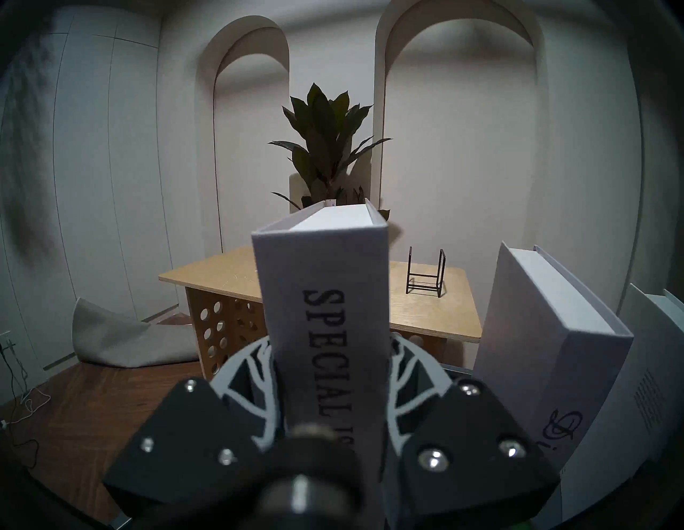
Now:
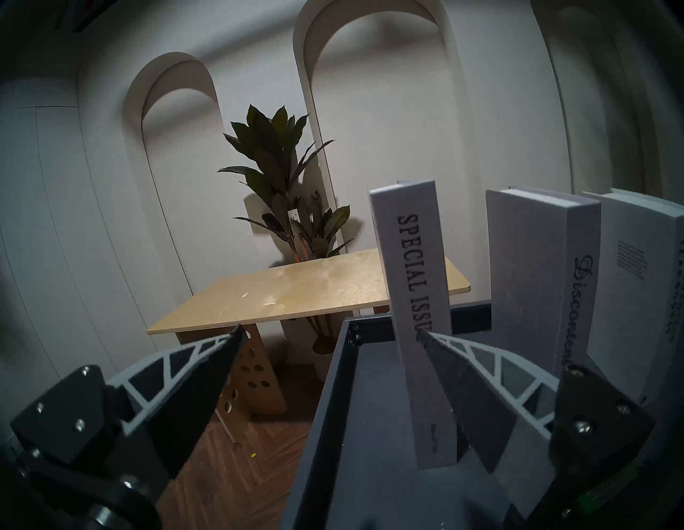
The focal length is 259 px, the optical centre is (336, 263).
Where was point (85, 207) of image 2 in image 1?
[143, 144]
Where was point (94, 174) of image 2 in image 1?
[160, 116]
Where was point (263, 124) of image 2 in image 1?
[322, 105]
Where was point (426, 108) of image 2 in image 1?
[501, 129]
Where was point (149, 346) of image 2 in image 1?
[170, 288]
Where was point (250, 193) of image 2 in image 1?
[295, 171]
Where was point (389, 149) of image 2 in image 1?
[450, 163]
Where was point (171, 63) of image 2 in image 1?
[255, 26]
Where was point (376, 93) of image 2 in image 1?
[451, 101]
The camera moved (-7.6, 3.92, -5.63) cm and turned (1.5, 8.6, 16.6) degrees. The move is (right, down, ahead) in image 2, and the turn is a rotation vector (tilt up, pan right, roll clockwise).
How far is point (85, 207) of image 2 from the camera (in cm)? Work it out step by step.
In image 1: (143, 144)
Lens distortion: too large to triangulate
Estimated depth ≈ 154.0 cm
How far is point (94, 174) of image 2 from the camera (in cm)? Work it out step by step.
In image 1: (160, 116)
Lens distortion: too large to triangulate
Estimated depth ≈ 158.3 cm
